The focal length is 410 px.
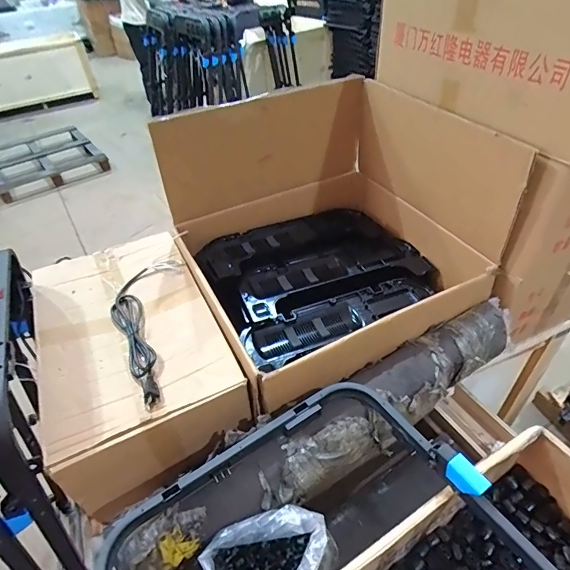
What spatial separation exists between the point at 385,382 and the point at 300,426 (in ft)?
0.61

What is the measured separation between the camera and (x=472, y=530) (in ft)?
2.32

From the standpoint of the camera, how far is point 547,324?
3.432ft

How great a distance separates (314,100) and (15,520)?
40.33 inches

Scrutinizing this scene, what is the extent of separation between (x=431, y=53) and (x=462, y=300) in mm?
506

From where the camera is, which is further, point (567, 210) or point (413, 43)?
point (413, 43)

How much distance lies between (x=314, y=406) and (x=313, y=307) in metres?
0.30

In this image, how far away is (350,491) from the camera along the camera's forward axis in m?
0.87

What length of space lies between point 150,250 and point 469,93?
2.597 feet

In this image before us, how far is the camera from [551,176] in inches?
28.57

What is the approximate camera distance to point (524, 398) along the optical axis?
1.34m

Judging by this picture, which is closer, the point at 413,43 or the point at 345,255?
the point at 413,43

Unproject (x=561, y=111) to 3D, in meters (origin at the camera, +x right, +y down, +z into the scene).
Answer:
(0.447, -0.281, 0.667)

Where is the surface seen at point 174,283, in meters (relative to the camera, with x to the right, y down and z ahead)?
(-0.247, -0.003, 0.924)

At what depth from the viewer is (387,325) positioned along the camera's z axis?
785mm

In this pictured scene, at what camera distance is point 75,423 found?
26.98 inches

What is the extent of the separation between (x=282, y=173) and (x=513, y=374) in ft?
2.96

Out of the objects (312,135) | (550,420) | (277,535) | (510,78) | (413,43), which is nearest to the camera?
(277,535)

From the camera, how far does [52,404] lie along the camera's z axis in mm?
712

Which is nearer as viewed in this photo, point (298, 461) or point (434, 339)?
point (298, 461)

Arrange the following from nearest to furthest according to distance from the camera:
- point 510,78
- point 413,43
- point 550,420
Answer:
point 510,78
point 413,43
point 550,420

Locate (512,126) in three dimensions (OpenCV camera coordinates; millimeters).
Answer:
(424, -296, 770)

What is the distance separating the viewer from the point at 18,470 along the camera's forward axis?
2.018 feet
